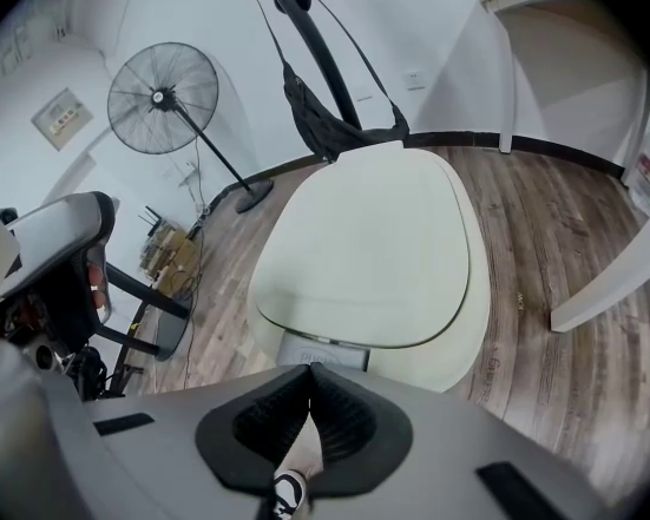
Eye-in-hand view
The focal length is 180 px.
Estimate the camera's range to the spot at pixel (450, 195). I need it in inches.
Approximately 6.0 in.
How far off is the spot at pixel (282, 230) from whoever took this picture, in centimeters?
That's 21.3 cm.
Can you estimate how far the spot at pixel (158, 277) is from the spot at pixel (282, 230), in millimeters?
It's about 1780 mm.
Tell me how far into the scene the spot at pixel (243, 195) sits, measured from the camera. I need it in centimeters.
About 158.5 cm.
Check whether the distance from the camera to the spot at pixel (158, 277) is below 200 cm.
yep
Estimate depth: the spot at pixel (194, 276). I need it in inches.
46.5 in.
